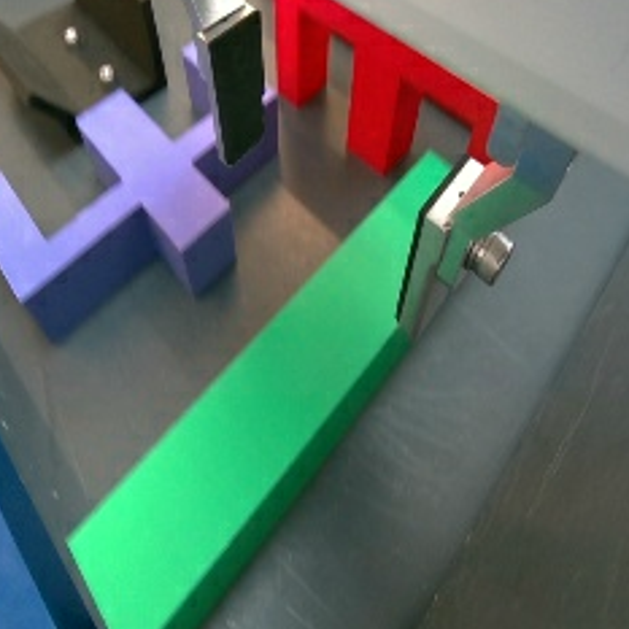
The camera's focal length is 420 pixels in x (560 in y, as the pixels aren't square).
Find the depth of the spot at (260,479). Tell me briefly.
5.6 inches or so.
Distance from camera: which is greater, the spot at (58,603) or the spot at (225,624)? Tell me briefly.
Farther: the spot at (225,624)
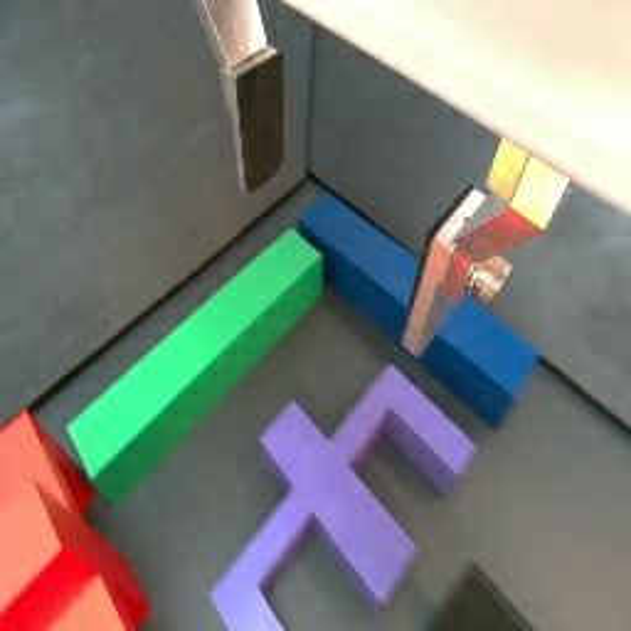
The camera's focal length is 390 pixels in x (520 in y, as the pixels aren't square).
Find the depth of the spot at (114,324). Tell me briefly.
12.4 inches or so.
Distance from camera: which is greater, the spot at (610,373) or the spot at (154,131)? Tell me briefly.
Farther: the spot at (154,131)
